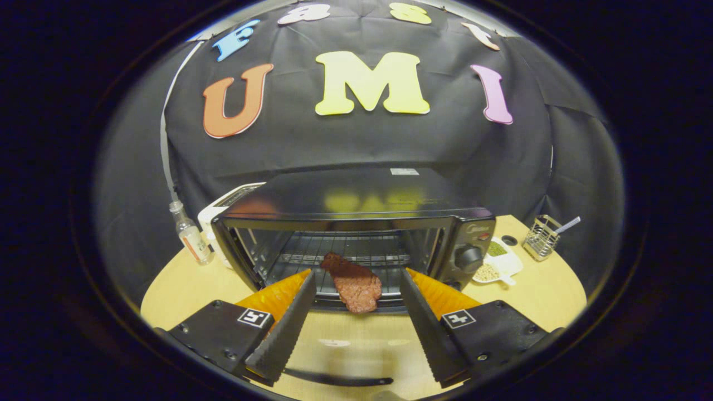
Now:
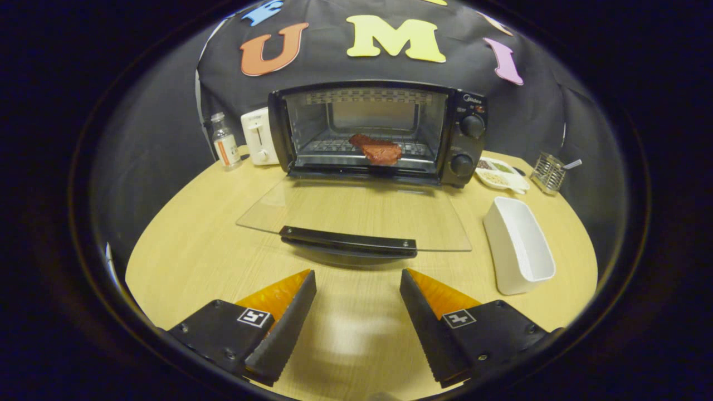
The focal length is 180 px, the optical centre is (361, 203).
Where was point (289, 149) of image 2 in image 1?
[254, 278]
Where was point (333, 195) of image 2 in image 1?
[313, 327]
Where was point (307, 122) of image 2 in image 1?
[270, 237]
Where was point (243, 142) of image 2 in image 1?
hidden
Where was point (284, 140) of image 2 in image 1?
[247, 272]
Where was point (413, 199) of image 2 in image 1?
[396, 327]
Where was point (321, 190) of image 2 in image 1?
hidden
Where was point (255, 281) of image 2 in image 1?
out of view
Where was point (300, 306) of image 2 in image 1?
on the gripper
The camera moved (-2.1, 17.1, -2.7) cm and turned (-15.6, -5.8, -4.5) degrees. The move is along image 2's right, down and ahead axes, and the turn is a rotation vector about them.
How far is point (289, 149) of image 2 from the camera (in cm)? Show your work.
In image 1: (254, 278)
Lens distortion: too large to triangulate
Depth by eye: about 29.4 cm
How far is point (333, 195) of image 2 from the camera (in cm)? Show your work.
In image 1: (313, 327)
Lens distortion: too large to triangulate
Depth by eye: about 29.8 cm
